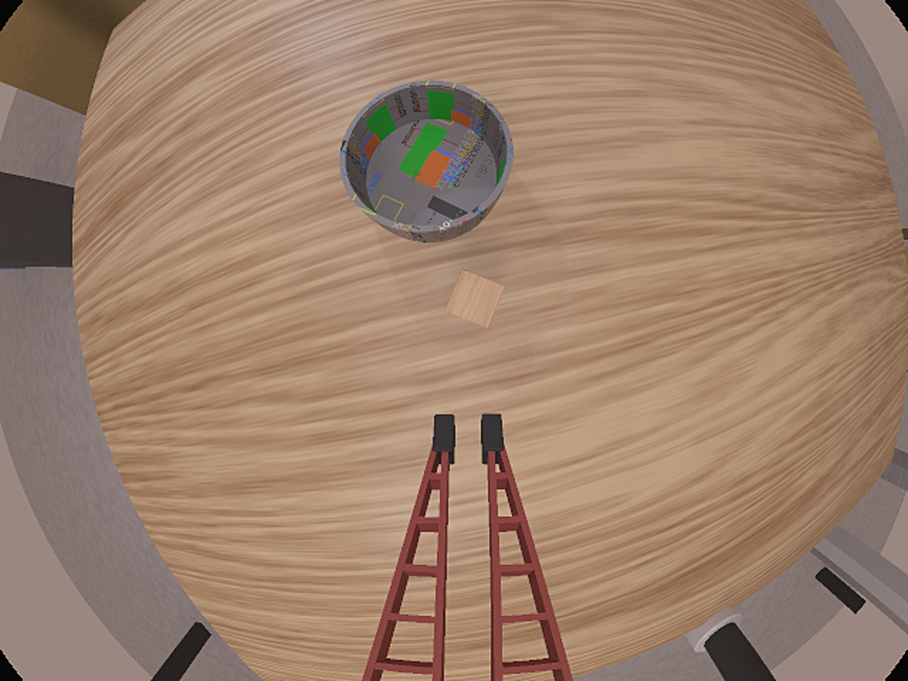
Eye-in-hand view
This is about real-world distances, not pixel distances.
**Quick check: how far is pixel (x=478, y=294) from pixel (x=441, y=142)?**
roughly 118mm

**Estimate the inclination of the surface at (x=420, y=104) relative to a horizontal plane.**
roughly 88 degrees

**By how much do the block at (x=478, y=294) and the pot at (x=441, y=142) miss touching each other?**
roughly 22mm

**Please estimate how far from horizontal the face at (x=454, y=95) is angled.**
roughly 88 degrees

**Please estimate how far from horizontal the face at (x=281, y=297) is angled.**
roughly 0 degrees

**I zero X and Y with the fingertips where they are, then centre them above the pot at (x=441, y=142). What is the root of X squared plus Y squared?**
roughly 138mm

